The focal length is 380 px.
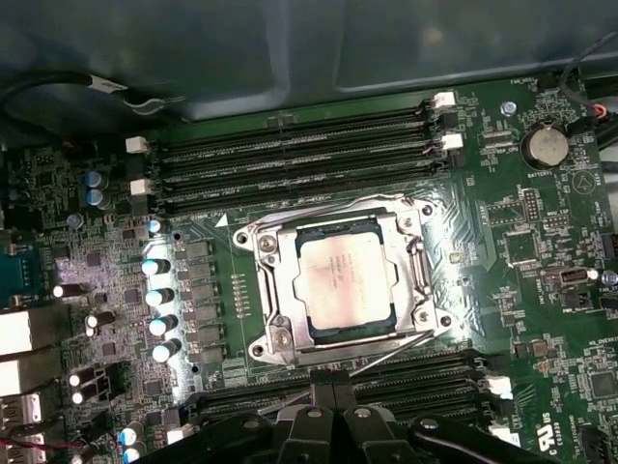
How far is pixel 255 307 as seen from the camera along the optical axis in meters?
0.190

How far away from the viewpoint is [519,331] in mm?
191

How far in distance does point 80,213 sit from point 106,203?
0.015 meters

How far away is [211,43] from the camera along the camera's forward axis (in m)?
0.139

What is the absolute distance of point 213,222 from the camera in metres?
0.192

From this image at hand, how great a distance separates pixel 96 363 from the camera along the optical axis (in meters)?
0.187

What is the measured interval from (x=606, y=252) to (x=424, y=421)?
15.4cm

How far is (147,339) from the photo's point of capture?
0.188m

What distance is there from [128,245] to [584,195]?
9.24 inches

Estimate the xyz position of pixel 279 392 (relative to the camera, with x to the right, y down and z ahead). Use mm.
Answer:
(-13, 76, 184)

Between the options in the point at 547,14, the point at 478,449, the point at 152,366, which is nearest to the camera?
the point at 478,449

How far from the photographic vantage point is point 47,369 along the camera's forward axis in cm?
17.6

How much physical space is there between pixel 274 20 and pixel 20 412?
0.644 feet

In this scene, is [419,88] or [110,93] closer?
[110,93]

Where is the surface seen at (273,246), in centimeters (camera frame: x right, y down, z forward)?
(-1.6, 0.5, 18.6)

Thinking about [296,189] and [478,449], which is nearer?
[478,449]

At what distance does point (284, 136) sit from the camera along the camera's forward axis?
191mm
